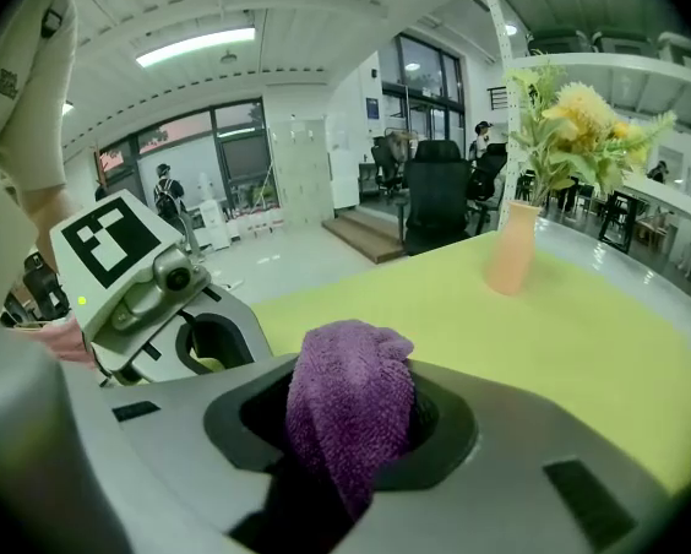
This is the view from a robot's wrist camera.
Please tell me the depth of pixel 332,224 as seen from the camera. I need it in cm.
Roughly 310.4 centimeters from the viewpoint.

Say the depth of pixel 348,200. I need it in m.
Its depth is about 3.416 meters.

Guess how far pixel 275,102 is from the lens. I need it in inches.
Around 93.9 inches.

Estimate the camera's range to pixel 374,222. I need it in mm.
2678 millimeters from the camera.

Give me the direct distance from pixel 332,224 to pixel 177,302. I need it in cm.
313.4 centimeters

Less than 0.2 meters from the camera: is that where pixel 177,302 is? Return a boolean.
True

